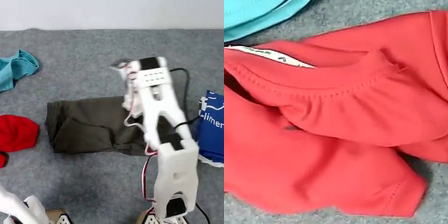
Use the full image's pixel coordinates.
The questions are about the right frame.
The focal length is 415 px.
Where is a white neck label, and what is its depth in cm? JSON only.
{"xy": [272, 55], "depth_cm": 24.3}
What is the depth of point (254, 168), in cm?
24.6
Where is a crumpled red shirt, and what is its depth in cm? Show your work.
Location: (332, 118)
Opposite edges: (322, 34), (353, 213)
Apparent size = √((353 - 322)² + (213 - 34)²) = 182 px
True size ≈ 11.3 cm
Distance = focal length · true size / apparent size = 415 · 11.3 / 182 = 25.8 cm
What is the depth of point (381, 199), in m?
0.251
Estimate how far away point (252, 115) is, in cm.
23.5
